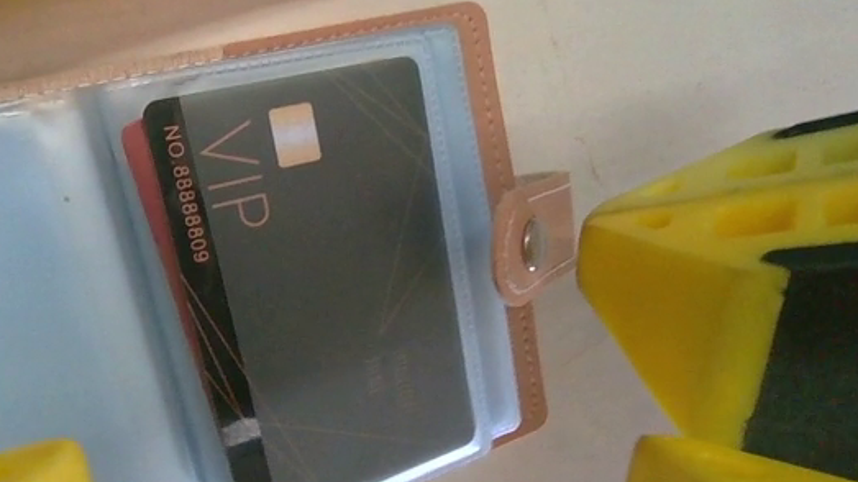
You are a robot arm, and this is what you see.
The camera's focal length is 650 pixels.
Swinging the camera right or left: which one points it more away from the red card at x=150, y=207?
Answer: Right.
From the camera's spot, on which side of the red card at x=150, y=207 should I tell someone to look for the black VIP credit card at x=330, y=297, left or right?
Answer: Right.
